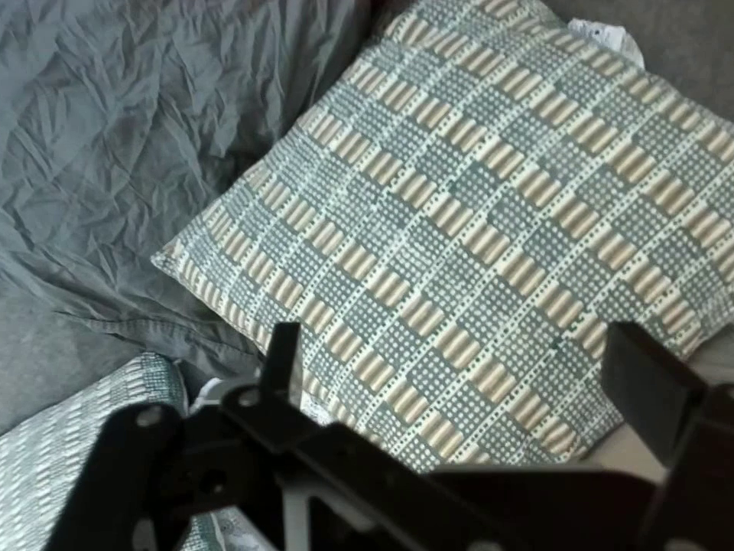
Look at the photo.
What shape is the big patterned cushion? It is roughly square.
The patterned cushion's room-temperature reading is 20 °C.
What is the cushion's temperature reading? The cushion's temperature reading is 20 °C.
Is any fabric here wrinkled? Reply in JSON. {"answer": "yes"}
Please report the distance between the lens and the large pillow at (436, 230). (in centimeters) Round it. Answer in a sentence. Seen from the camera, the large pillow at (436, 230) lies at a depth of 49 cm.
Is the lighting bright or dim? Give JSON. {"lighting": "dim"}
